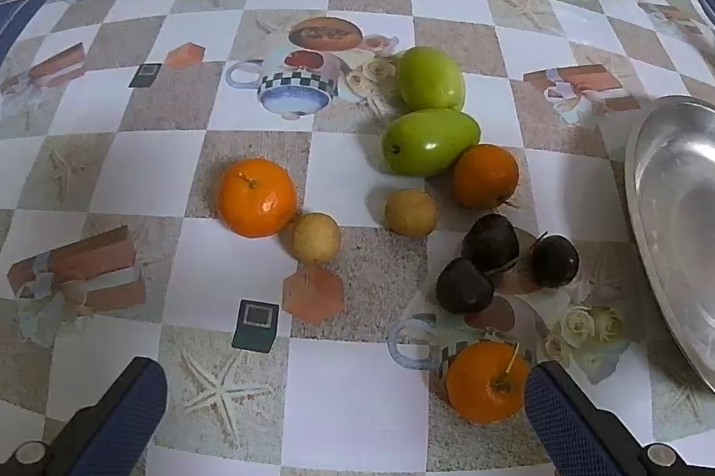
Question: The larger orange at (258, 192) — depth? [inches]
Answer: 8.0 in.

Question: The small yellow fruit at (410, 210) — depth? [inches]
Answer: 8.3 in.

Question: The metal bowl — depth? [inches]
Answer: 8.4 in.

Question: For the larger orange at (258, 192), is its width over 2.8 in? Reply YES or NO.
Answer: NO.

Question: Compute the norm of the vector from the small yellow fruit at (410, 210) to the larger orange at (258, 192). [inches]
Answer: 2.9 in.

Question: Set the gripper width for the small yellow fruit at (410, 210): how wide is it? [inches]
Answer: 1.0 in.

